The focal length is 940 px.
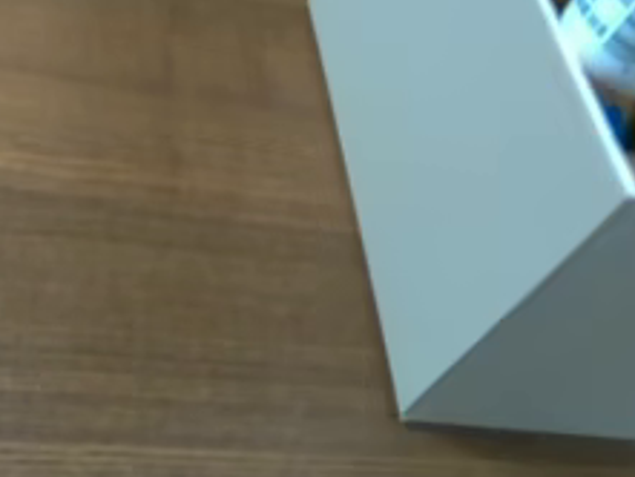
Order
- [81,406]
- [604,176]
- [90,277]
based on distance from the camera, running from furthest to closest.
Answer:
1. [90,277]
2. [81,406]
3. [604,176]

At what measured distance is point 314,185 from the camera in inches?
12.66

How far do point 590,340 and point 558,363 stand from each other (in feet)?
0.040

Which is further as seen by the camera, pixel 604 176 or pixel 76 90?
pixel 76 90

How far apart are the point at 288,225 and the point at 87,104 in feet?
0.253

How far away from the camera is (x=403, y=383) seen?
0.274m

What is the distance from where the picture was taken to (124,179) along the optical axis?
0.290m

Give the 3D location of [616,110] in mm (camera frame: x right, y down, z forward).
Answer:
(109, -47, 380)

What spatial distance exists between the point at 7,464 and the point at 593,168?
0.492ft

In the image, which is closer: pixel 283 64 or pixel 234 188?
pixel 234 188

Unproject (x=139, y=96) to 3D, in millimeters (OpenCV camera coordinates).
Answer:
(-61, -49, 316)

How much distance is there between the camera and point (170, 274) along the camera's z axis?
0.274 m

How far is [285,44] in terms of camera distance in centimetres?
36.3

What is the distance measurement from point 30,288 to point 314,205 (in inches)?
4.09

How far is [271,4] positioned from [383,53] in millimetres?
81

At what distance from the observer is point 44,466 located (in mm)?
222

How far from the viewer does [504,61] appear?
0.246 m

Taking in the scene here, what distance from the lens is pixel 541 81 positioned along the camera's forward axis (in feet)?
0.758

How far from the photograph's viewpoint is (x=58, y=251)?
26.3cm

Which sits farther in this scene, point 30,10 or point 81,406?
point 30,10

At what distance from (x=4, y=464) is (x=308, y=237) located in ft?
0.415

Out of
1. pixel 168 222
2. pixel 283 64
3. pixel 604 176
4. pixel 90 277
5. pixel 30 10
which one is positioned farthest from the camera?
pixel 283 64

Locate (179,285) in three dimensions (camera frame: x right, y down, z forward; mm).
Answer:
(-41, 14, 274)
